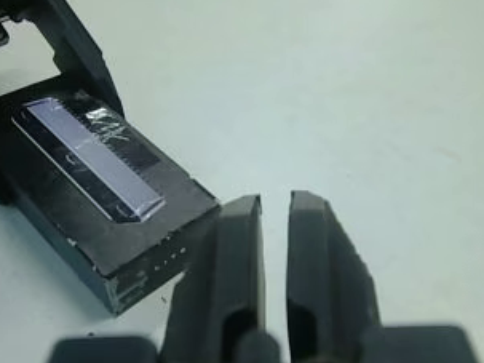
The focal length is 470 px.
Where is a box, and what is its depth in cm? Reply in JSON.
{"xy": [117, 208], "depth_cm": 17.8}
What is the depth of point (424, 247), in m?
0.205
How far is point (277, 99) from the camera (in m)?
0.259
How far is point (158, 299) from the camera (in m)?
0.178
